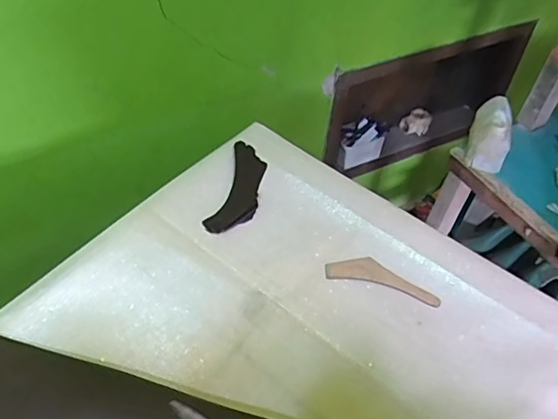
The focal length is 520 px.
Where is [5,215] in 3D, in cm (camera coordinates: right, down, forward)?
(-57.2, 1.2, 109.8)

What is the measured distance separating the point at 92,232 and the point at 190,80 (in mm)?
436

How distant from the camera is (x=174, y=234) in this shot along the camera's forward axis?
0.742m

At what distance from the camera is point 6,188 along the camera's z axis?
1071mm

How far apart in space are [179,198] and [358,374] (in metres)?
0.360

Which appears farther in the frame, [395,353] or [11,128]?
[11,128]

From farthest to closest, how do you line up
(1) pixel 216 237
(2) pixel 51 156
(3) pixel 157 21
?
(2) pixel 51 156 > (3) pixel 157 21 > (1) pixel 216 237

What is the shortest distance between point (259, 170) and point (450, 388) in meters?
0.415

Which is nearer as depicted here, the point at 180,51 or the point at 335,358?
the point at 335,358

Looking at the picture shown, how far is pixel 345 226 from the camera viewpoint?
751 mm

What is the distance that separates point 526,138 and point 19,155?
104.7cm

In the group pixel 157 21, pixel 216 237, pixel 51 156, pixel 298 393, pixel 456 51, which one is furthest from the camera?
pixel 456 51

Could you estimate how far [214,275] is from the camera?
70.3 centimetres

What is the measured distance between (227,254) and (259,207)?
0.306ft

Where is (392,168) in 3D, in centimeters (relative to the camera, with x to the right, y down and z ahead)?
(34.8, -12.7, 161.0)

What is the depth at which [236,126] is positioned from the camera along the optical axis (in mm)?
1291

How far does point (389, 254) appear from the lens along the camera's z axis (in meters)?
0.724

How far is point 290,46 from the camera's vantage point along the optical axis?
118.5 centimetres

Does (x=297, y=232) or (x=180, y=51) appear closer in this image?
(x=297, y=232)

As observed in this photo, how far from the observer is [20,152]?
3.453ft

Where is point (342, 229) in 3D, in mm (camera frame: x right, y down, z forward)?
(90, 28, 747)

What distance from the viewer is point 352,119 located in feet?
5.038

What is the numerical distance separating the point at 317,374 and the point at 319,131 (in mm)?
883
